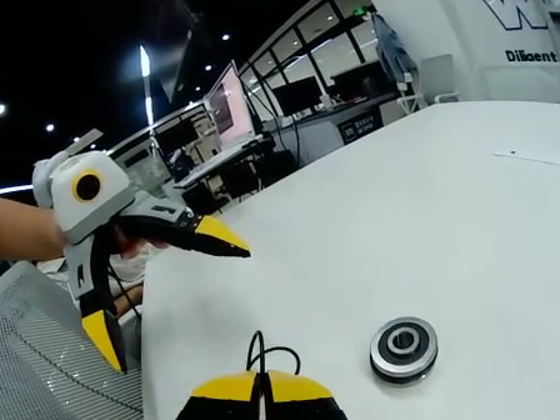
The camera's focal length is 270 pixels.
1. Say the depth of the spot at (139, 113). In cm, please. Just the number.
395.0
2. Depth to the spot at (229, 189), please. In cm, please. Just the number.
320.0
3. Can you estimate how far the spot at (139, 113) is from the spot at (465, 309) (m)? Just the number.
4.917
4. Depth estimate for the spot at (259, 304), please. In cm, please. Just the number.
24.9
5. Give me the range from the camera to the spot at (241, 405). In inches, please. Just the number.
2.6
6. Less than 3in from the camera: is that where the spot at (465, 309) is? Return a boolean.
False
